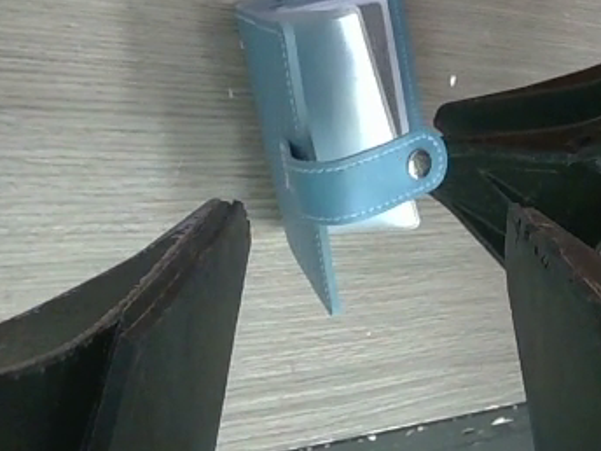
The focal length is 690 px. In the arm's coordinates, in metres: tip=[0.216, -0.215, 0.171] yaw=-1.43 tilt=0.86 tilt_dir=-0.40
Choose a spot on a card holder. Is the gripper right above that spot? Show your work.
Card holder: at (378, 168)
Where the gripper would land: (179, 124)
Gap right in the image ≈ 0.033 m
Gap up in the image ≈ -0.003 m
Image right, in the arm's axes = (cos(yaw), sin(yaw)) = (cos(-1.43), sin(-1.43)) = (0.140, -0.990)
Image up, in the arm's axes = (-sin(yaw), cos(yaw)) = (0.990, 0.140)
Move = gap right · image right + gap up · image up = 0.033 · (0.140, -0.990) + (-0.003) · (0.990, 0.140) = (0.002, -0.033) m
Goal = tip + move = (0.216, -0.215) + (0.002, -0.033) = (0.218, -0.248) m
Length of the move = √(0.002² + (-0.033)²) = 0.033 m
Lined up (within 0.02 m)? 0.033 ≥ 0.02, so no
